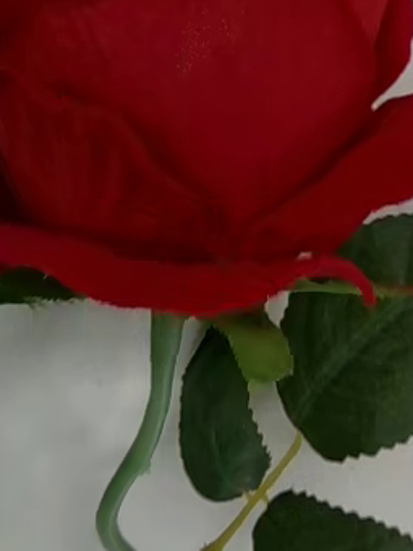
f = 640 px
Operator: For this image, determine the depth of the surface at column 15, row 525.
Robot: The surface at column 15, row 525 is at a depth of 182 mm.
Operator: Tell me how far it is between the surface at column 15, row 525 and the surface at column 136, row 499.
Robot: The distance from the surface at column 15, row 525 to the surface at column 136, row 499 is 35 mm.
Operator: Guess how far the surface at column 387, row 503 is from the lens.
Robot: The range from the camera to the surface at column 387, row 503 is 175 mm.
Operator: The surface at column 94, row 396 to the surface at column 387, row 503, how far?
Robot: The distance separating the surface at column 94, row 396 and the surface at column 387, row 503 is roughly 83 mm.
